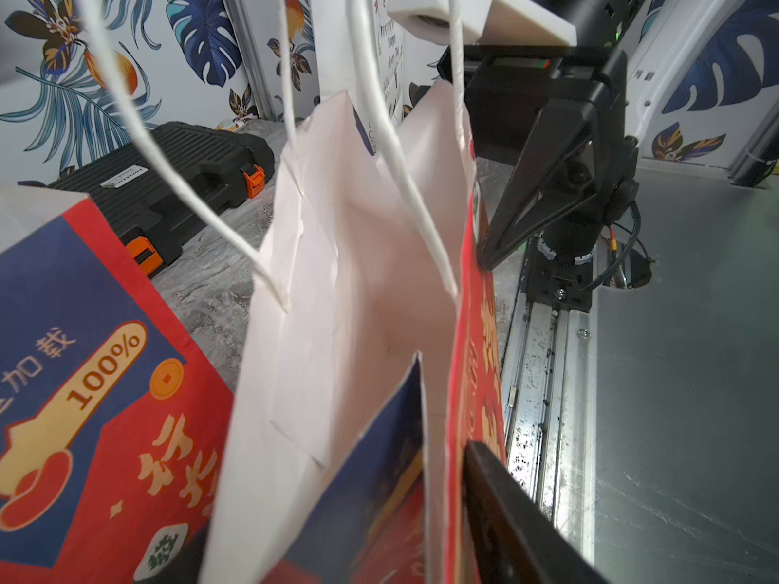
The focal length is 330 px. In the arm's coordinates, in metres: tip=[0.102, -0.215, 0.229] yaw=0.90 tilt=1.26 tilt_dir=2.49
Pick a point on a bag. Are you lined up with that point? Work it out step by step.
Bag: at (288, 434)
Spot straight below the gripper: (397, 564)
Offset right in the picture ≈ -0.023 m
Offset up in the picture ≈ 0.002 m
Picture right, in the arm's axes = (cos(yaw), sin(yaw)) = (cos(0.90), sin(0.90)) = (0.622, 0.783)
Picture up, in the arm's axes = (-sin(yaw), cos(yaw)) = (-0.783, 0.622)
Move = offset right · picture right + offset up · picture up = -0.023 · (0.622, 0.783) + 0.002 · (-0.783, 0.622) = (-0.016, -0.017) m
Target = tip + move = (0.102, -0.215) + (-0.016, -0.017) = (0.086, -0.232) m
Distance to move = √((-0.016)² + (-0.017)²) = 0.023 m
Lined up (within 0.02 m)? 0.023 ≥ 0.02, so no
